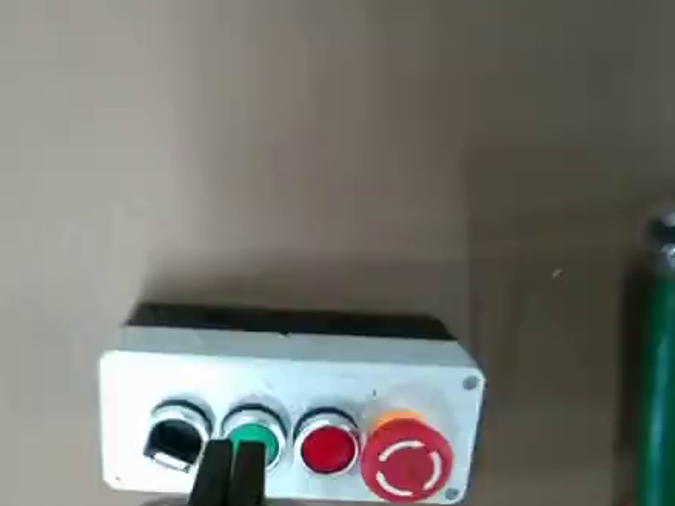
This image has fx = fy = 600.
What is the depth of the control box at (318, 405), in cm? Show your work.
Physical size ≈ 16.8 cm
Endpoints: (99, 395), (478, 413)
Size in pixels = √((478 − 99)² + (413 − 395)²) = 379 px
Distance from the camera = focal length × physical size ÷ size in pixels = 600 × 16.8 ÷ 379 = 26.6 cm
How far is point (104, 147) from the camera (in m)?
0.298
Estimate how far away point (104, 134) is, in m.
0.296
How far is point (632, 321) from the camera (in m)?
0.324
